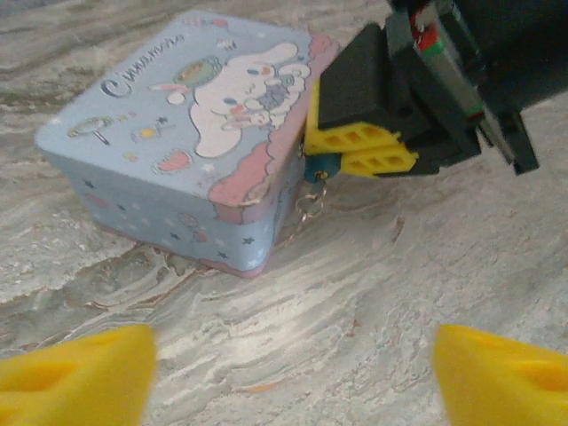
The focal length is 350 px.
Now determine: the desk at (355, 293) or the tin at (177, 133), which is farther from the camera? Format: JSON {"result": "desk"}
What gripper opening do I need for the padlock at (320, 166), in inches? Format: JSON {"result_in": 0.8}
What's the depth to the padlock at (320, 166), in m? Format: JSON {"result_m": 0.191}
